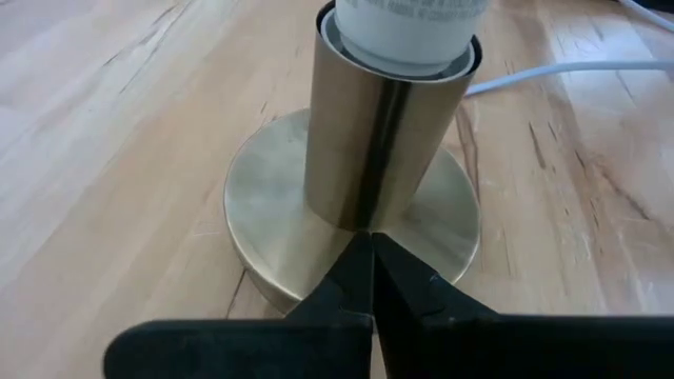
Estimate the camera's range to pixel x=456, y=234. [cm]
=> 12.3 centimeters
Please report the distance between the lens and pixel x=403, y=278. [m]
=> 0.074 meters
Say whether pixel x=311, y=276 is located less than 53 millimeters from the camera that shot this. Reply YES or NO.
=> NO
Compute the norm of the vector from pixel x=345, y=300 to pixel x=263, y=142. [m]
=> 0.089 meters
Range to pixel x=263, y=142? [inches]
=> 5.4 inches
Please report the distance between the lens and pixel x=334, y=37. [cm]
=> 8.1 centimeters
